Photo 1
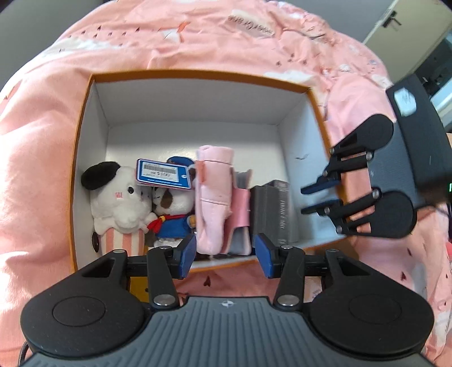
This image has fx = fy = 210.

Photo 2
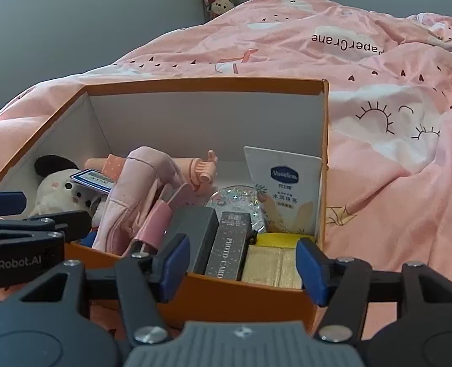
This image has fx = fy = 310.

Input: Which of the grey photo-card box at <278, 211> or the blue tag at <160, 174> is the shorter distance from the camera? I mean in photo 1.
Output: The blue tag.
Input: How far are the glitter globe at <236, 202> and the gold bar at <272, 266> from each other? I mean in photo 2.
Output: 12.1 centimetres.
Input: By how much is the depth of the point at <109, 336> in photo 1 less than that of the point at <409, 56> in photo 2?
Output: 49.8 centimetres.
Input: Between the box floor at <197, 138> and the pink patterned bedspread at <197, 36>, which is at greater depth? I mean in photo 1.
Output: The pink patterned bedspread.
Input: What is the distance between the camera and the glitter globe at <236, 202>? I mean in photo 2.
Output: 32.7 centimetres.
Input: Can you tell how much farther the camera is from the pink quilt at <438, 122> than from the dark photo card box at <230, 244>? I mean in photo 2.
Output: 13.9 centimetres.
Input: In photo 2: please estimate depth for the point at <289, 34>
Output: 68.6 centimetres.
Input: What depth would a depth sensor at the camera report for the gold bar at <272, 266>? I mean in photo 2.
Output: 21.4 centimetres.
